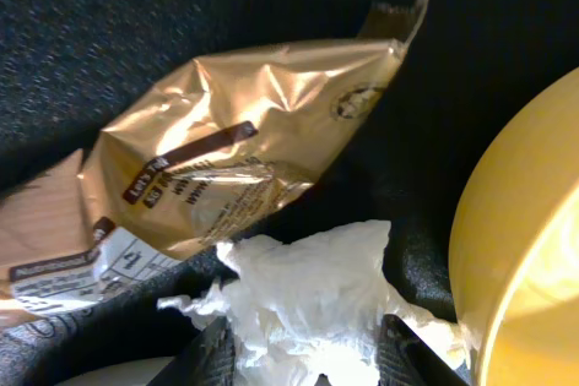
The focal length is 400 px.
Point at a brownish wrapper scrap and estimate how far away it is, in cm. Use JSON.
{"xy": [228, 140], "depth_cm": 7.2}
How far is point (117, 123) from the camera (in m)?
0.073
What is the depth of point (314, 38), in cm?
9.4
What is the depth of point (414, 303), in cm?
12.4
